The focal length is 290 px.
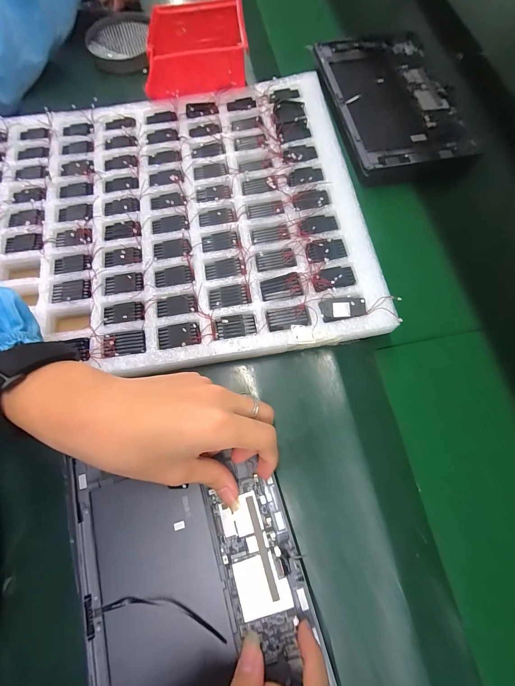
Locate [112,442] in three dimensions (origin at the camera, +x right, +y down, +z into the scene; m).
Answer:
(-0.091, 0.062, 0.181)

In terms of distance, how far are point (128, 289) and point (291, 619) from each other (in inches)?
12.62

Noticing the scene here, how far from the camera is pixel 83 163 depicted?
363 millimetres

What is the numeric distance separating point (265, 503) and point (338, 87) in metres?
0.541

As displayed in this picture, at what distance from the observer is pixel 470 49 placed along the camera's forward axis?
3.418 feet

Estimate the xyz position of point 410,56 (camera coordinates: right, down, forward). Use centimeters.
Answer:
(23.2, -43.4, 43.8)

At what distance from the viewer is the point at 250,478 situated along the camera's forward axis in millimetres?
247

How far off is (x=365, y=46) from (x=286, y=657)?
29.97 inches

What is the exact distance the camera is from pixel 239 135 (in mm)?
371

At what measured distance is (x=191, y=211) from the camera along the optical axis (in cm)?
33.3

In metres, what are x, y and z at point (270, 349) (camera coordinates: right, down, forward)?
(0.013, 0.007, 0.282)

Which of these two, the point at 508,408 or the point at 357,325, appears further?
the point at 508,408

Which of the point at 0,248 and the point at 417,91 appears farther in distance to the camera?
the point at 417,91

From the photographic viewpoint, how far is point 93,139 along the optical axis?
0.380 meters

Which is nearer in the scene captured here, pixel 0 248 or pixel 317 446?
pixel 317 446

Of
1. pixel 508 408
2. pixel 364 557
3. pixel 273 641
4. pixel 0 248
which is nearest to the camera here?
pixel 273 641

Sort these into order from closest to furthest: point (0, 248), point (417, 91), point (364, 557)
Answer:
point (364, 557), point (0, 248), point (417, 91)

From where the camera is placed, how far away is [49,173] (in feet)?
1.170

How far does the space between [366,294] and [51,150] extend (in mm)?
431

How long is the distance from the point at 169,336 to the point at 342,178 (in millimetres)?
263

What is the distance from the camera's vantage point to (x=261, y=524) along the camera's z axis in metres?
0.236

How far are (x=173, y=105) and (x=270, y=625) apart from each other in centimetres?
58.0

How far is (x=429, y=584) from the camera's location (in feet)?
0.775
